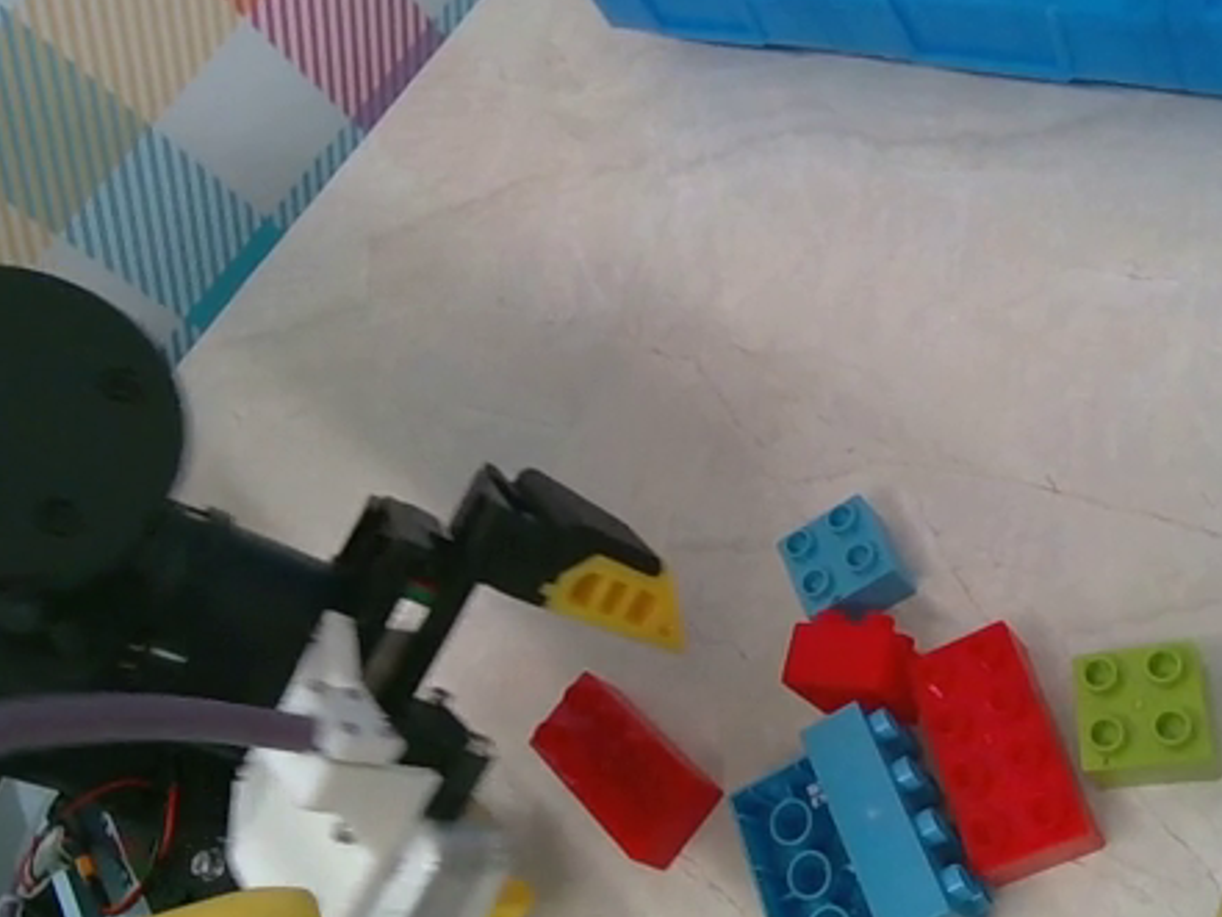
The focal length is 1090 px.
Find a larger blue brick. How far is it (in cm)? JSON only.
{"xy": [932, 907], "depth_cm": 26.8}
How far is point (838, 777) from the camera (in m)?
0.295
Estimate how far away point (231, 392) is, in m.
0.617
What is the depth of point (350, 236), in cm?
62.8
